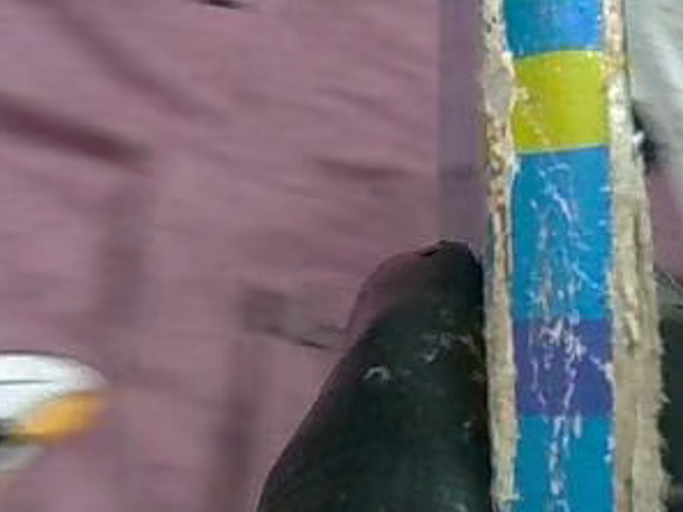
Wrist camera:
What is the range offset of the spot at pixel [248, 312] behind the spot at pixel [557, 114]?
21.4 centimetres
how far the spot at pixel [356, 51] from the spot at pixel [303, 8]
3.9 centimetres
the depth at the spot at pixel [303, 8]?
44.3 centimetres
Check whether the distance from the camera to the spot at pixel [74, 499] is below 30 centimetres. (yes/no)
Yes
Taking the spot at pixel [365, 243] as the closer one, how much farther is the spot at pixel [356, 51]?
10.5 centimetres
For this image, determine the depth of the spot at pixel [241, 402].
25.5 centimetres
